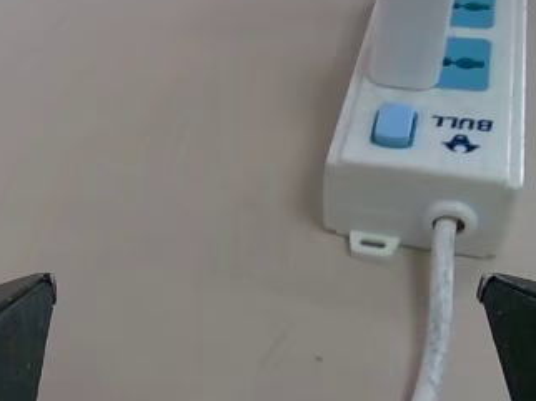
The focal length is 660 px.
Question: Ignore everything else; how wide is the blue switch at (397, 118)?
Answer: 1.2 centimetres

